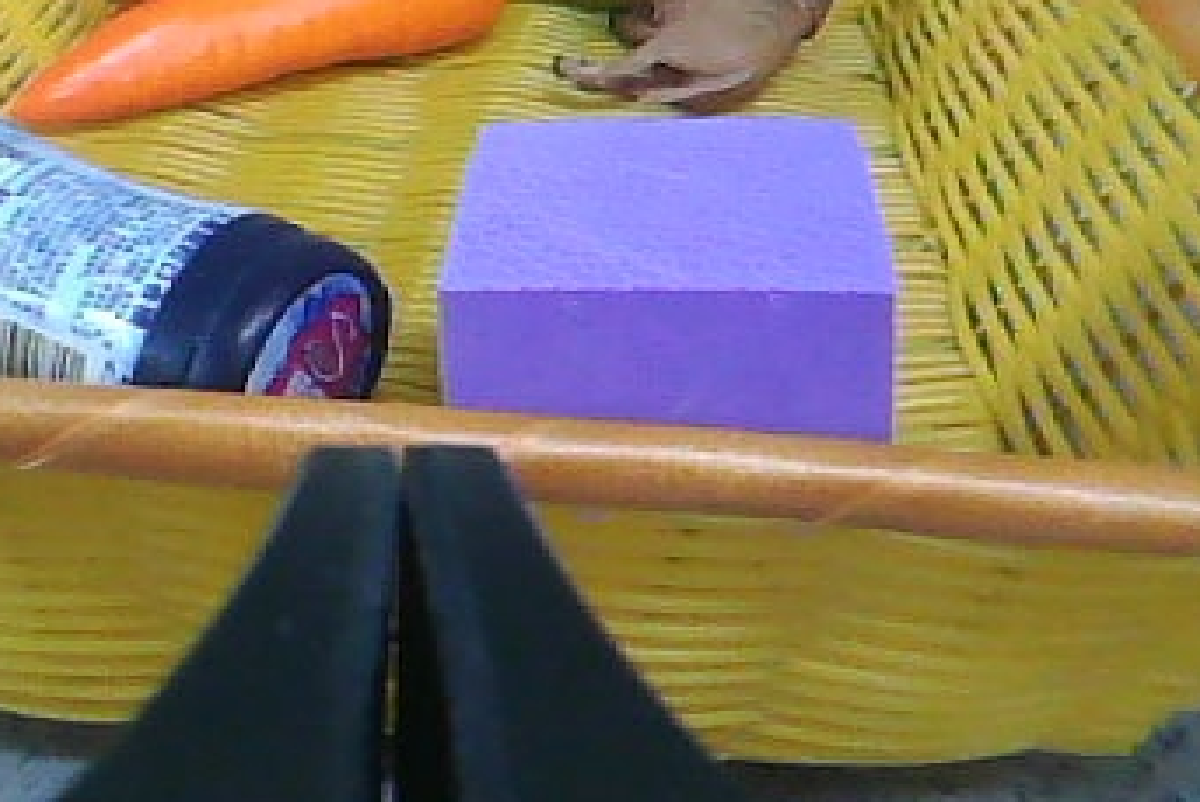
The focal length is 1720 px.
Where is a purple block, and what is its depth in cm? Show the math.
Position in the image: (673, 271)
Endpoints: (447, 259), (897, 281)
Size in the image = √((897 - 447)² + (281 - 259)²) = 451 px
Physical size ≈ 6.0 cm
Distance from the camera = focal length × physical size / size in the image = 1720 × 6.0 / 451 = 22.9 cm
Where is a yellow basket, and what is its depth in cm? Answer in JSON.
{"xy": [970, 488], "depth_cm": 18.0}
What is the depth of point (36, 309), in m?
0.271
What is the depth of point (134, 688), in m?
0.231
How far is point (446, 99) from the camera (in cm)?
43.6
